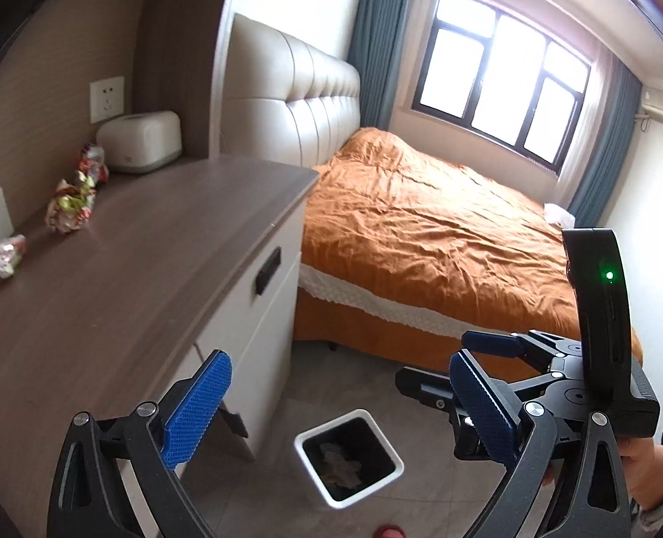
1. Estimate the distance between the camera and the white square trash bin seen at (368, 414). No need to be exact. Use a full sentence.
Seen from the camera, the white square trash bin seen at (368, 414) lies at a depth of 597 millimetres.
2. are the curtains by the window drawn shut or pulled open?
pulled open
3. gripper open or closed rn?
open
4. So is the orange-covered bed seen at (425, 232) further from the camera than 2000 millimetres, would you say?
No
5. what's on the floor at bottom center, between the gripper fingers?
a small trash bin
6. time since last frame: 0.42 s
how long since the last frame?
It's been 0.42 s since the last frame.
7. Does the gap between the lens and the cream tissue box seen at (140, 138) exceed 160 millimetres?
Yes
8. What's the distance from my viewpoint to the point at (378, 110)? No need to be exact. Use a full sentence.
The distance from the camera to the point at (378, 110) is 1935 millimetres.
